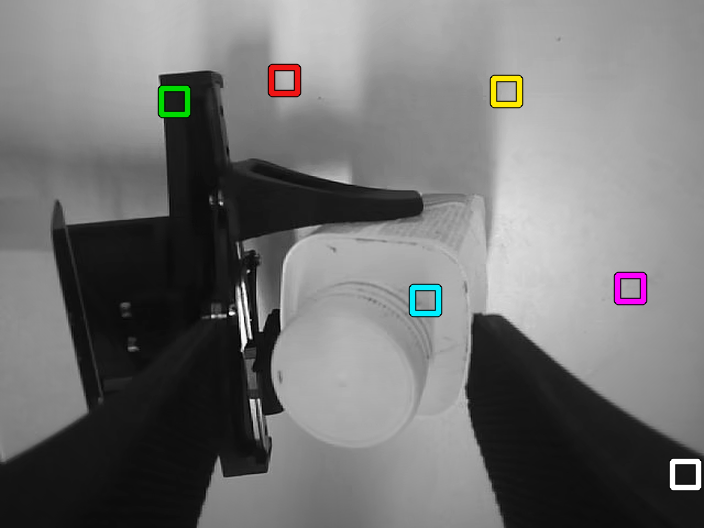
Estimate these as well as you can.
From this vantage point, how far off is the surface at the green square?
About 7.3 inches.
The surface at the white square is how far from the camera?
About 2.5 inches.
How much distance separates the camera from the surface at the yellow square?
About 8.5 inches.
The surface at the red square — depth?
About 9.4 inches.
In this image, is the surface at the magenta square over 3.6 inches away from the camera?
Yes.
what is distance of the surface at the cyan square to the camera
About 5.7 inches.
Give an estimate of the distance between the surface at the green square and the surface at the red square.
About 2.6 inches.
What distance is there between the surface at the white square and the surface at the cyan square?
About 3.3 inches.
